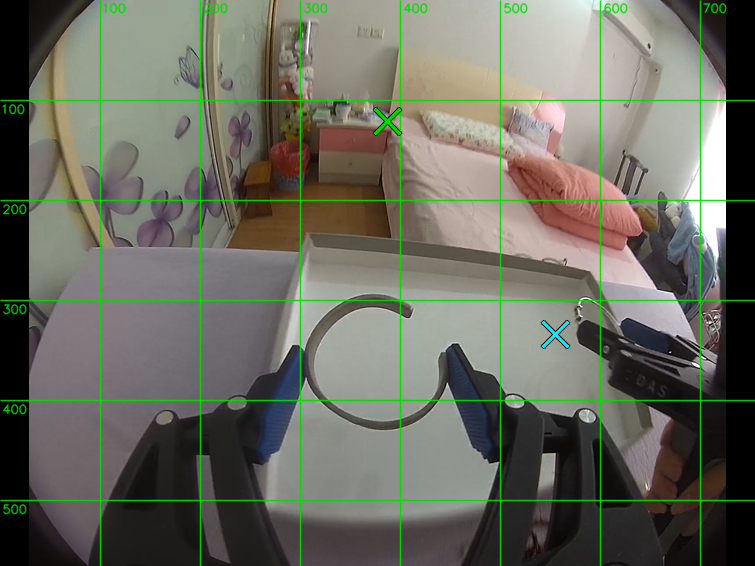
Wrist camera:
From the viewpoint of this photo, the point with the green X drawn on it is 151 centimeters away.
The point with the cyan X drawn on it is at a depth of 22 centimeters.
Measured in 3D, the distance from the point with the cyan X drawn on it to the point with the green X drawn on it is 171 centimeters.
